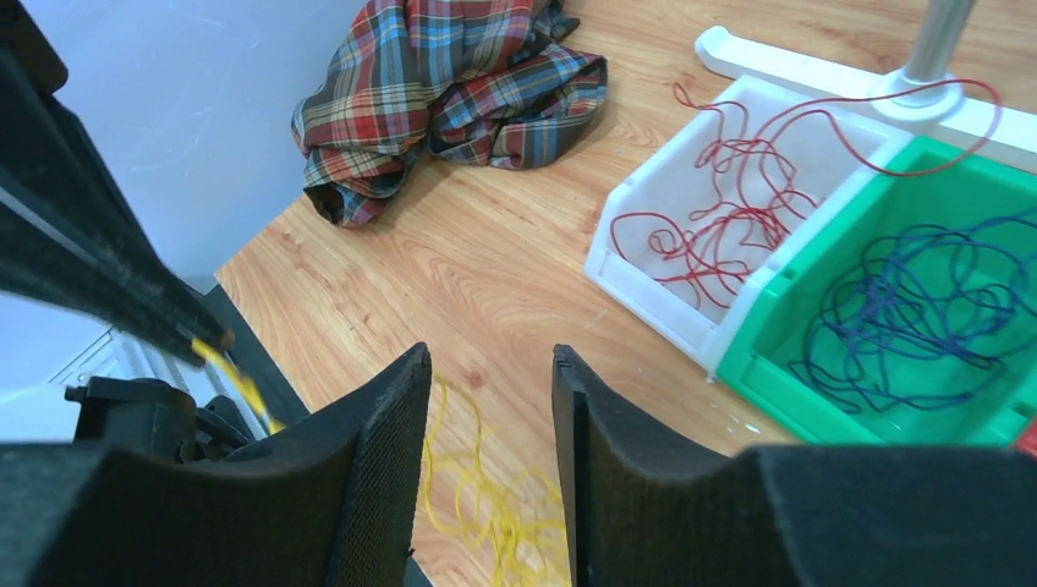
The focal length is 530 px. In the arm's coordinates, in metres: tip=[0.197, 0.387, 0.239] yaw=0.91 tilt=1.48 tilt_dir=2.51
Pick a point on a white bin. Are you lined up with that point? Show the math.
White bin: at (668, 188)
Where the gripper would land if it went straight down: (616, 520)
Offset right in the picture ≈ 0.069 m
Offset up in the picture ≈ 0.209 m
Picture right, in the arm's axes = (cos(yaw), sin(yaw)) = (cos(0.91), sin(0.91)) = (0.614, 0.790)
Picture up, in the arm's axes = (-sin(yaw), cos(yaw)) = (-0.790, 0.614)
Move = offset right · picture right + offset up · picture up = 0.069 · (0.614, 0.790) + 0.209 · (-0.790, 0.614) = (-0.123, 0.183) m
Goal = tip + move = (0.197, 0.387) + (-0.123, 0.183) = (0.074, 0.570) m
Length of the move = √((-0.123)² + 0.183²) = 0.220 m
Lined up (within 0.02 m)? 0.220 ≥ 0.02, so no
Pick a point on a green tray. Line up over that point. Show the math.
Green tray: at (977, 190)
Where the gripper would land if it went straight down: (616, 520)
Offset right in the picture ≈ 0.230 m
Offset up in the picture ≈ 0.144 m
Picture right, in the arm's axes = (cos(yaw), sin(yaw)) = (cos(0.91), sin(0.91)) = (0.614, 0.790)
Picture up, in the arm's axes = (-sin(yaw), cos(yaw)) = (-0.790, 0.614)
Move = offset right · picture right + offset up · picture up = 0.230 · (0.614, 0.790) + 0.144 · (-0.790, 0.614) = (0.027, 0.270) m
Goal = tip + move = (0.197, 0.387) + (0.027, 0.270) = (0.224, 0.657) m
Length of the move = √(0.027² + 0.270²) = 0.271 m
Lined up before moving (within 0.02 m)? 0.271 ≥ 0.02, so no
